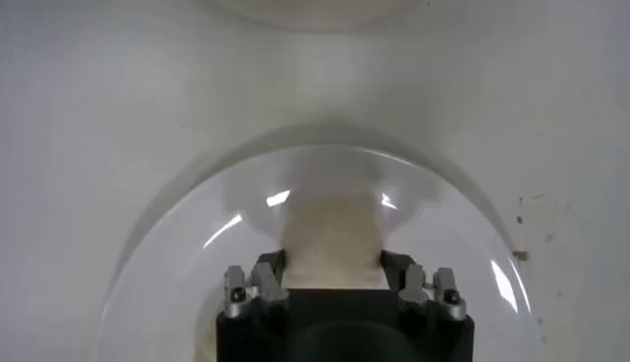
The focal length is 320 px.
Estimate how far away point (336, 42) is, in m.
0.260
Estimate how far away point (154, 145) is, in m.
0.242
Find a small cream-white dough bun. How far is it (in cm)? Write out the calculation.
Location: (330, 241)
Endpoints: (281, 239), (382, 239)
Span in the image = 382 - 281 = 101 px
Real span ≈ 7.8 cm
Distance from the camera = focal length × real span / span in the image = 320 × 7.8 / 101 = 24.7 cm
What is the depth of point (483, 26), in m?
0.274
